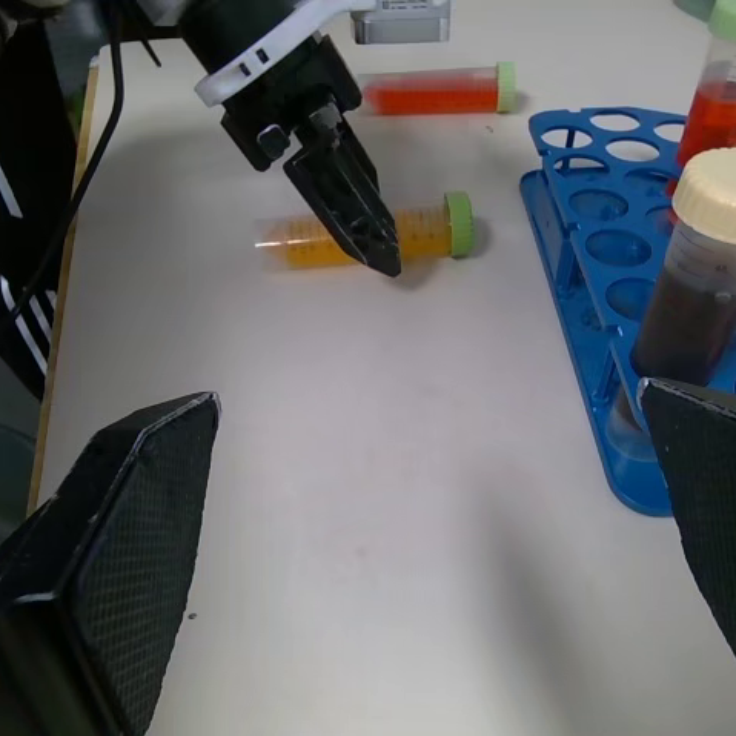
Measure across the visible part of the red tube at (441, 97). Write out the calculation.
True span ≈ 3.0 cm
Opposite edges: (440, 71), (442, 113)
Span in the image = √((442 − 440)² + (113 − 71)²) = 42 px
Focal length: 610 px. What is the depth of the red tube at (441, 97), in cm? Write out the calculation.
Depth = focal length × true span ÷ span in the image = 610 × 3.0 ÷ 42 = 43.6 cm
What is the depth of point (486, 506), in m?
0.230
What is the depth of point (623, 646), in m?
0.191
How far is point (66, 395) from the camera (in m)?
0.285
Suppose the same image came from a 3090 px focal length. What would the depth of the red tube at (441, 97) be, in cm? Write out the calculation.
Depth = focal length × true span ÷ span in the image = 3090 × 3.0 ÷ 42 = 220.7 cm
